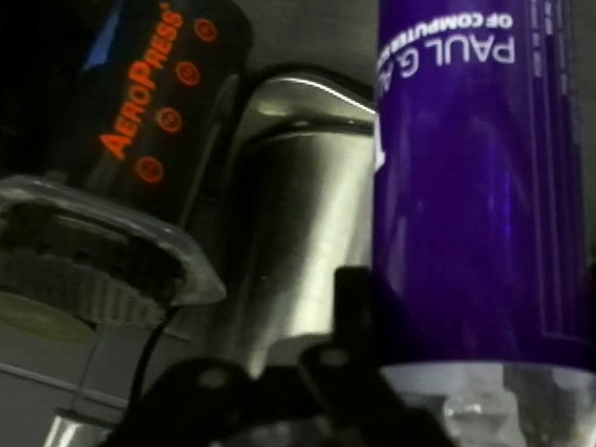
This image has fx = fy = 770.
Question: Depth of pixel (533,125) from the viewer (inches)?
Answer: Around 5.3 inches.

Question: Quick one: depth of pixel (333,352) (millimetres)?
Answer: Around 124 millimetres.

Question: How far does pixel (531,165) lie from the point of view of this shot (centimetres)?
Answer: Around 13.3 centimetres.

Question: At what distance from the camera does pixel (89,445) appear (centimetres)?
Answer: Around 44.9 centimetres.

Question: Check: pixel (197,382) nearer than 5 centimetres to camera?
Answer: No.

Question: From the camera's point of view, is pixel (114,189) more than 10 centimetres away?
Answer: Yes.

